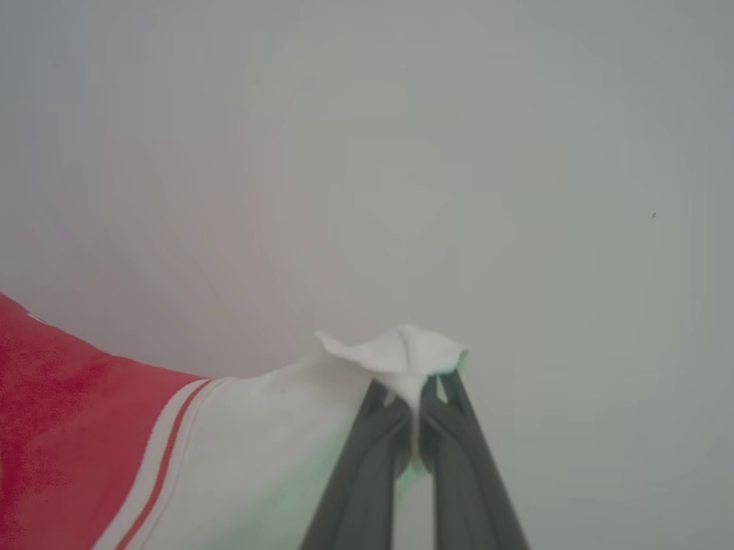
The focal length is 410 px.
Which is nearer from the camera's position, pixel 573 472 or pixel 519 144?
pixel 519 144

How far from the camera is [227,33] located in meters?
0.34

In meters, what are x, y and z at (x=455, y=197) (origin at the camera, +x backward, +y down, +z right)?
(-0.334, -0.062, 0.072)

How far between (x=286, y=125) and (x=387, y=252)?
0.13 m

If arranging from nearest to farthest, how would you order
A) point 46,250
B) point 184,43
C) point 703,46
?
point 703,46 < point 184,43 < point 46,250

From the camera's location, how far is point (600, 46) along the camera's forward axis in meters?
0.30

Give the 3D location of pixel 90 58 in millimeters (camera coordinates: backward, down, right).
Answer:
(-362, -181, -229)

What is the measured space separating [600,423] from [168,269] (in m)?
0.42

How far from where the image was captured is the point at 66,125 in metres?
0.38

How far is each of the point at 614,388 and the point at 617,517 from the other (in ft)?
0.45

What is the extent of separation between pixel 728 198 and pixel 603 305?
0.399 ft

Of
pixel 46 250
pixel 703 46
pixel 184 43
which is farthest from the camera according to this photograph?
pixel 46 250

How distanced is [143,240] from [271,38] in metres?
0.21

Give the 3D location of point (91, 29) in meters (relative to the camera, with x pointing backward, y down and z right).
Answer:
(-0.357, -0.203, -0.226)

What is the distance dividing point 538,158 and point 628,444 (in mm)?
264

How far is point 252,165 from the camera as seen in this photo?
36.5 cm

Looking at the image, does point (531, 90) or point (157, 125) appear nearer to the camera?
point (531, 90)

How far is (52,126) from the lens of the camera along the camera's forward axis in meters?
0.38

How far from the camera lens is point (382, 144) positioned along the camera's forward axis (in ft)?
1.11

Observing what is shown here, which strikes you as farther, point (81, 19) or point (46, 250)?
point (46, 250)

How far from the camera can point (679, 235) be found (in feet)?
0.99

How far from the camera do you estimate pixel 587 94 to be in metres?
0.30

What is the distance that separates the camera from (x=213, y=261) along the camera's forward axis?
397 mm
